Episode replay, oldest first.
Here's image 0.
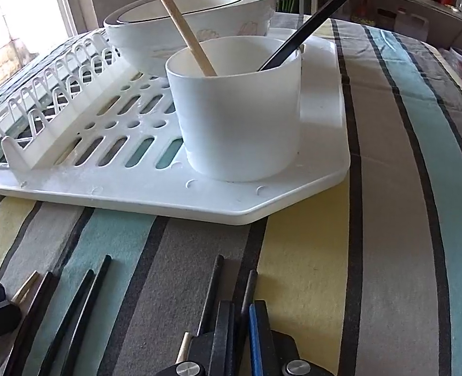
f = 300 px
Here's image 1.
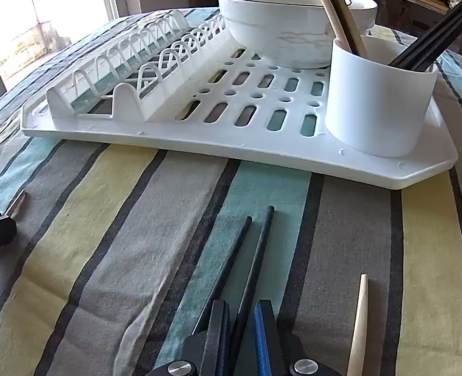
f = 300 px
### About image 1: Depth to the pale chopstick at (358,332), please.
10.8 cm

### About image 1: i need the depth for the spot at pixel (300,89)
23.9 cm

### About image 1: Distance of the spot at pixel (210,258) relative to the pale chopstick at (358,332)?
7.7 cm

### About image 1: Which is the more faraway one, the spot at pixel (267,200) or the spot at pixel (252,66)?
the spot at pixel (252,66)

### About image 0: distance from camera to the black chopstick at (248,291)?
12.8 cm

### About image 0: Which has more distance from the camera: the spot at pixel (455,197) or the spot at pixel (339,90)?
the spot at pixel (339,90)

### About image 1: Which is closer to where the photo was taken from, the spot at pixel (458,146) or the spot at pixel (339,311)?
the spot at pixel (339,311)

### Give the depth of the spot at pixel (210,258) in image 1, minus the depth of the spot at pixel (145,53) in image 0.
-7.0 cm

